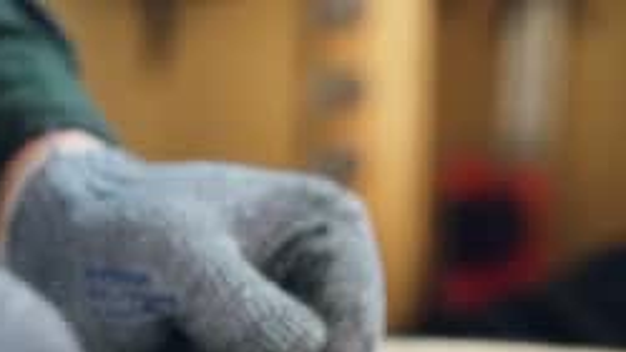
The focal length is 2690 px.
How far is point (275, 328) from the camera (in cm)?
71.4
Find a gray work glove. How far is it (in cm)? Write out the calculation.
Position in the image: (199, 282)
Edge pixels: (8, 222), (380, 338)
Apparent size = sqrt((380 - 8)^2 + (338 - 222)^2) = 390 px
Actual size: about 11.0 cm
Distance = focal length * actual size / apparent size = 2690 * 11.0 / 390 = 75.9 cm
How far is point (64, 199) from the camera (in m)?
0.793
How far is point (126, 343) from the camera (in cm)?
76.8
